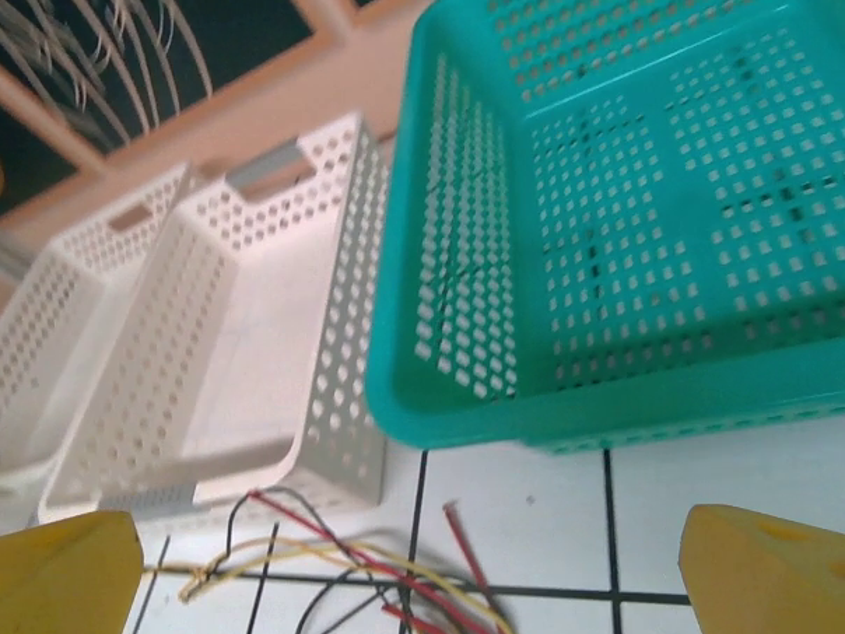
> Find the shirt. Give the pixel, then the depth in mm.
no shirt in view
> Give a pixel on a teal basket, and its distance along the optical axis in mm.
x=467, y=343, 268 mm
